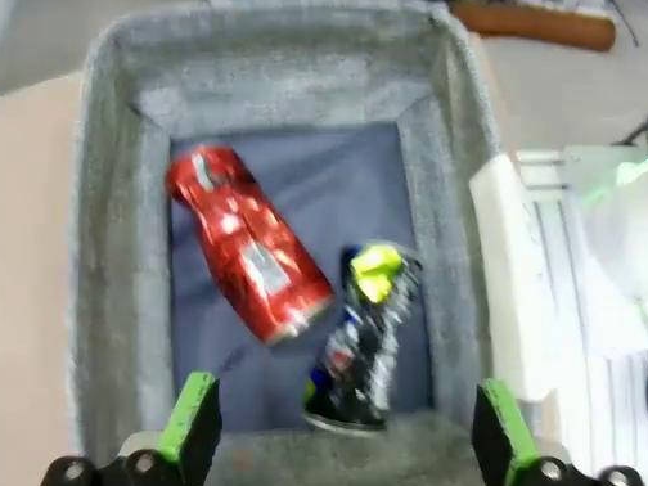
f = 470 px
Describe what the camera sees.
A grey fabric bin with a dark blue-grey bottom holds two crushed cans, one red and one dark with a bright yellow-green patch. Two black gripper fingers with green pads reach in from the bottom of the view. Around the bin are pale surfaces, some white objects on the right and a brown object at the top right.
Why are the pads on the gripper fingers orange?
The pads on the gripper fingers are green, not orange.
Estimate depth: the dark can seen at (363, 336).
In this image, the depth of the dark can seen at (363, 336) is roughly 9.6 in.
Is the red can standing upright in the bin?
No, it's lying down.
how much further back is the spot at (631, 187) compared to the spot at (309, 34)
Subtracting the depth of the spot at (309, 34) from that of the spot at (631, 187) gives 4.8 in.
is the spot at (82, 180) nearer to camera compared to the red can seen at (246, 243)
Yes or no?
Yes
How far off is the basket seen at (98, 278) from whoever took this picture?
The image puts the basket seen at (98, 278) at a depth of 9.0 in.
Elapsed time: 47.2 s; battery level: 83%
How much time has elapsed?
47.2 s
